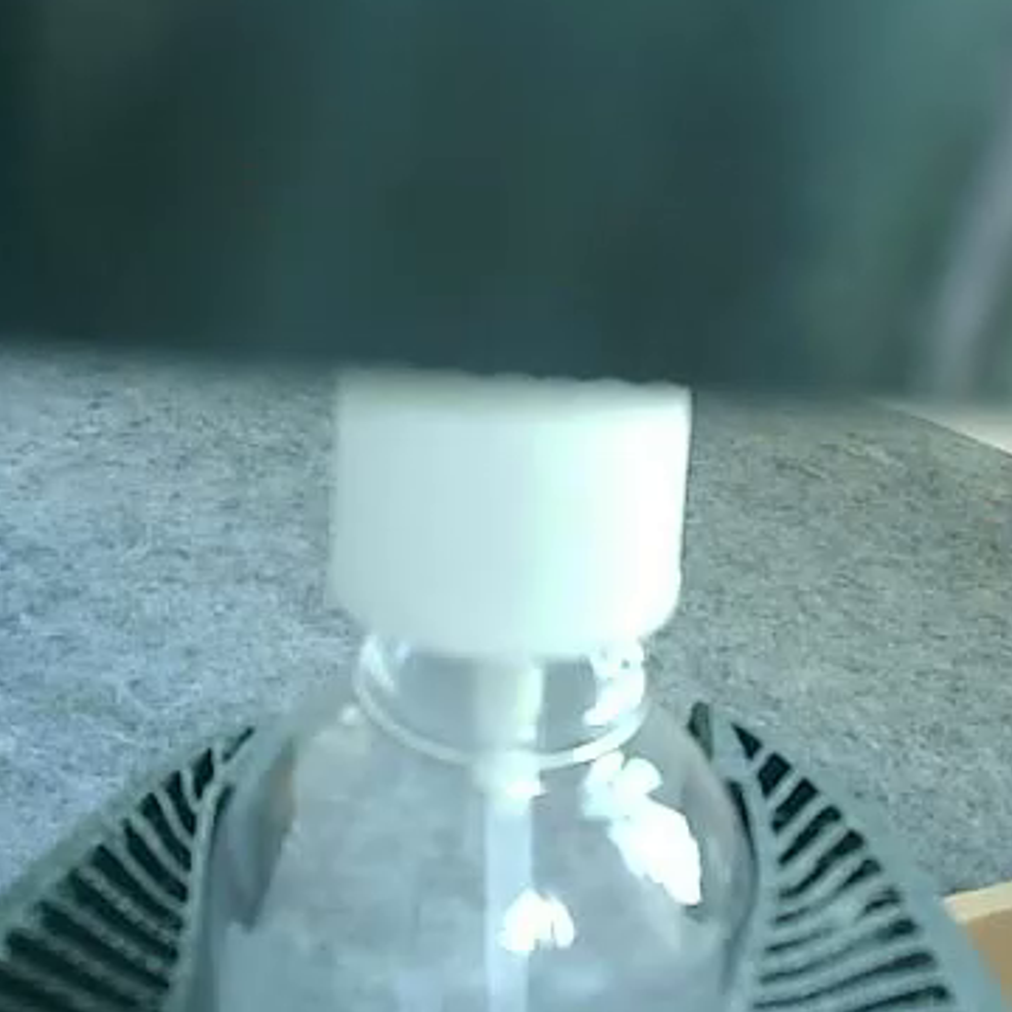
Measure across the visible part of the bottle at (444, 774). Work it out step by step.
Real size ≈ 3.9 cm
Edge pixels: (243, 774), (715, 774)
Size in the image = 715 - 243 = 472 px
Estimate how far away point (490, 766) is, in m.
0.089
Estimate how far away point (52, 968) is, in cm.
8.8
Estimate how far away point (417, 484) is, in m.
0.079
